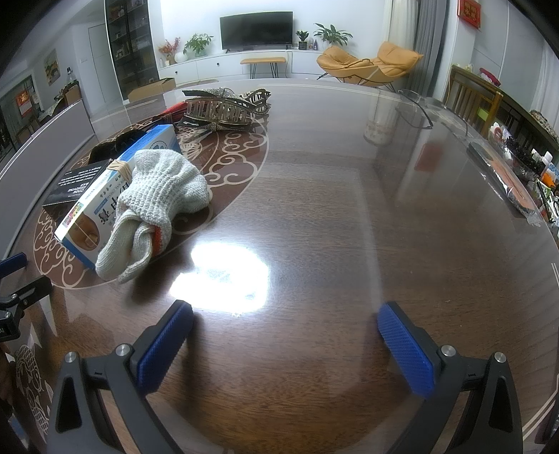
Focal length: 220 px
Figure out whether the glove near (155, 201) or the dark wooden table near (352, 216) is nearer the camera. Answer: the glove
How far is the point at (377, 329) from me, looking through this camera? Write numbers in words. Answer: ten centimetres
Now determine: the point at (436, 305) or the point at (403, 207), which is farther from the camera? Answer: the point at (403, 207)
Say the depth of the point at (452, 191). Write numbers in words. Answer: seventeen centimetres
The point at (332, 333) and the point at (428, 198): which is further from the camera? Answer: the point at (428, 198)
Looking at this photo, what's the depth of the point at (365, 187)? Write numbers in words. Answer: seventeen centimetres
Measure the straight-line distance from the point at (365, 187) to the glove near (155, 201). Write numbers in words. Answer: sixteen centimetres
